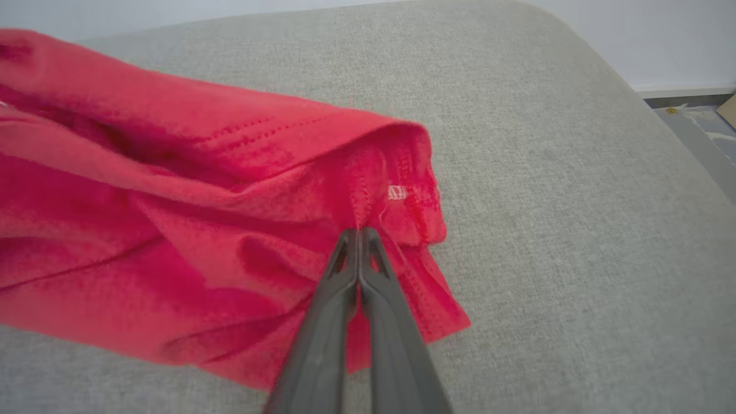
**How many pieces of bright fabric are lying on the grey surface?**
There is one piece of bright fabric.

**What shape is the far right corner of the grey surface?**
Rounded

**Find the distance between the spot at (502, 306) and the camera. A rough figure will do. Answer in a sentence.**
The spot at (502, 306) is at a depth of 13 cm.

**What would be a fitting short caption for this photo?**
Gripper reaching for red cloth

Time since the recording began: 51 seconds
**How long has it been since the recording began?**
51 seconds

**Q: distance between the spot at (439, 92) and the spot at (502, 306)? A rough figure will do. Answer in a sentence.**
The actual distance between the spot at (439, 92) and the spot at (502, 306) is close to 15 cm.

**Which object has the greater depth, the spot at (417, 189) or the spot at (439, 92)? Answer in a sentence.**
Ranking the spot at (417, 189) and the spot at (439, 92) by depth, the farther comes out as the spot at (439, 92).

